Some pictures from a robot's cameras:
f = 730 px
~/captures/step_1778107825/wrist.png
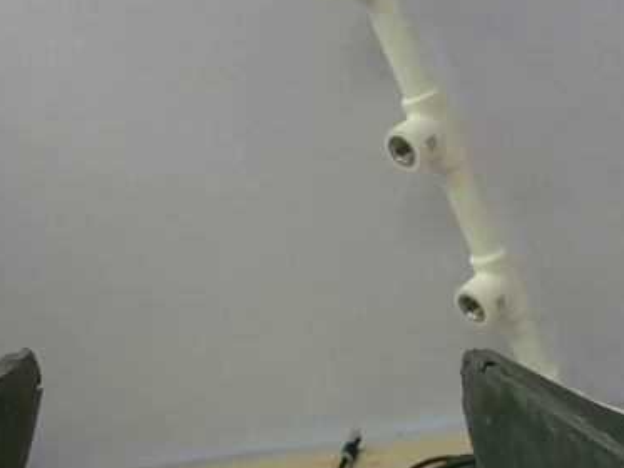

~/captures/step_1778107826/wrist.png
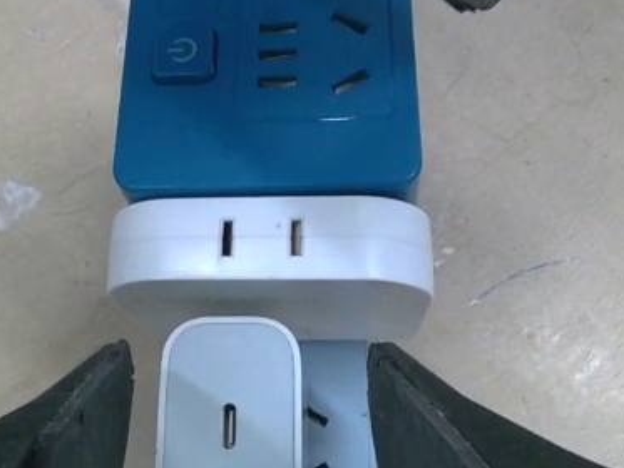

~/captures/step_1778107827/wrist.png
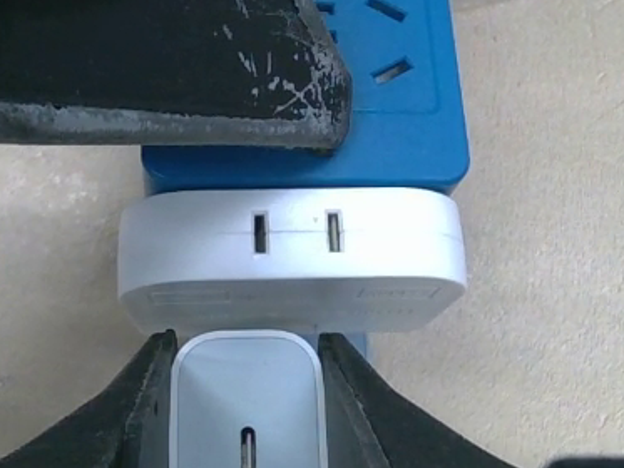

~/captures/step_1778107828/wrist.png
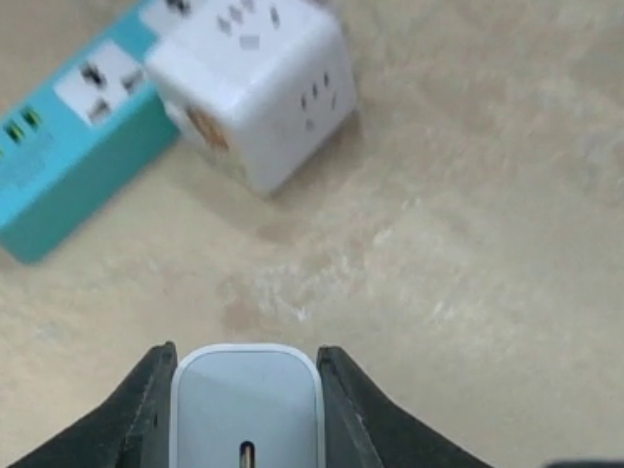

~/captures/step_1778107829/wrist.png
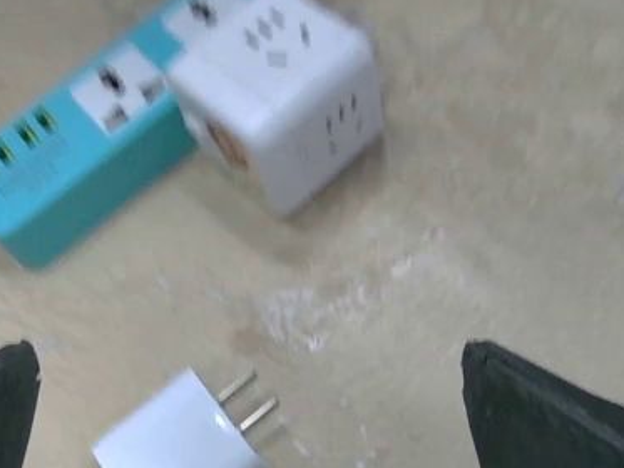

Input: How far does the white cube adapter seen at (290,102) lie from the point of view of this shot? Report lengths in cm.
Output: 25 cm, roughly.
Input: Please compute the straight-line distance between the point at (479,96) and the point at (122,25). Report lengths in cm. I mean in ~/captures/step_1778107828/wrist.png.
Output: It's about 16 cm.
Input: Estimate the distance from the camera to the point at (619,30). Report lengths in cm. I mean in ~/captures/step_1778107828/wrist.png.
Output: Looks like 30 cm.
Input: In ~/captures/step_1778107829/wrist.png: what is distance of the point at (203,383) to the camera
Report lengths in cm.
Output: I'd say 26 cm.
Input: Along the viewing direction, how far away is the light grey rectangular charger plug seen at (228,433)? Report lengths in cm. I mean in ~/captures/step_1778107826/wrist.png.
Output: Approximately 13 cm.
